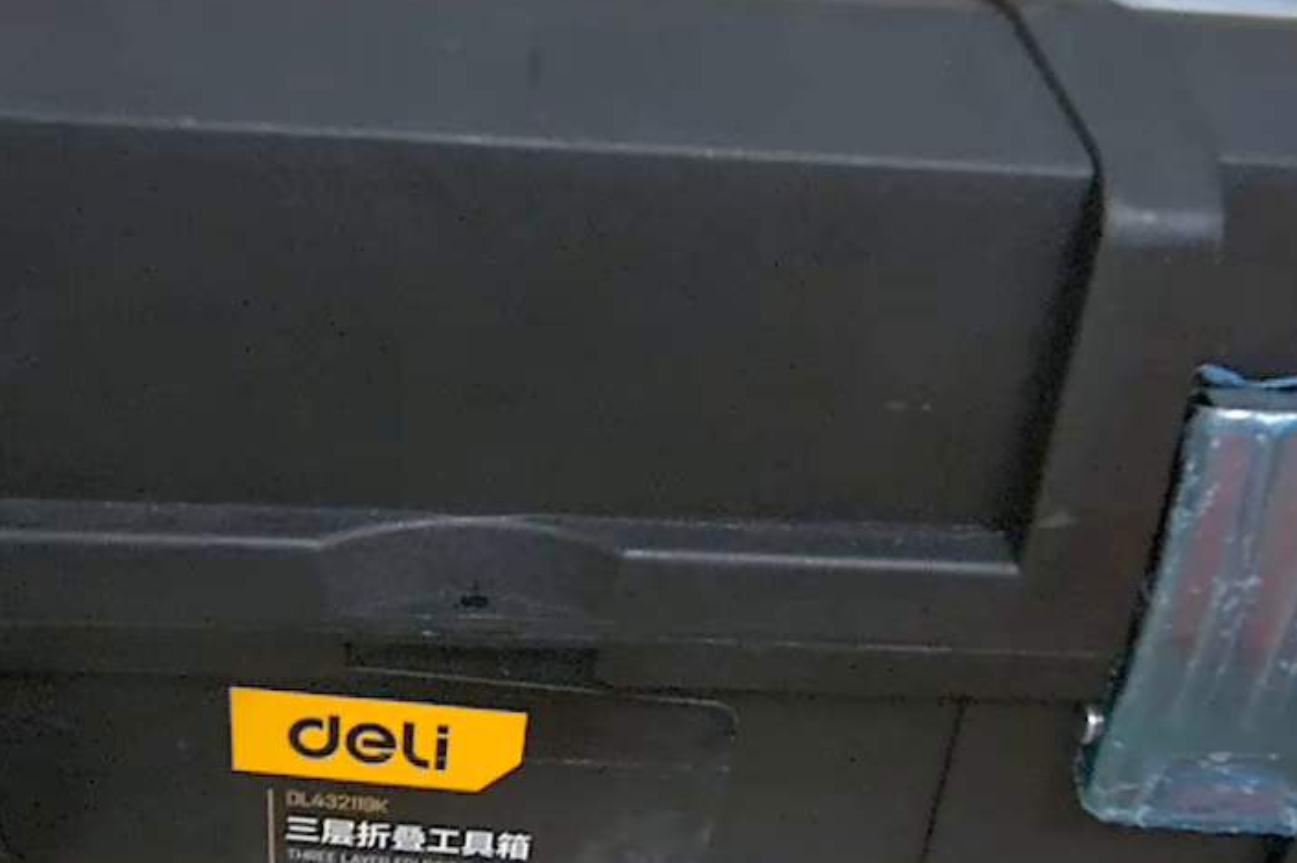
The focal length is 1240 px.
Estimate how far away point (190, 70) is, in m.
0.16
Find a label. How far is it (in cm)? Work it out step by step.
Pixel: (478, 821)
Opposite edges: (246, 818), (704, 848)
Span in pixels = √((704 - 246)² + (848 - 818)²) = 459 px
Actual span ≈ 8.2 cm
Depth = focal length × actual span / span in pixels = 1240 × 8.2 / 459 = 22.2 cm
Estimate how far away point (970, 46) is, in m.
0.17
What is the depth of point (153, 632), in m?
0.18
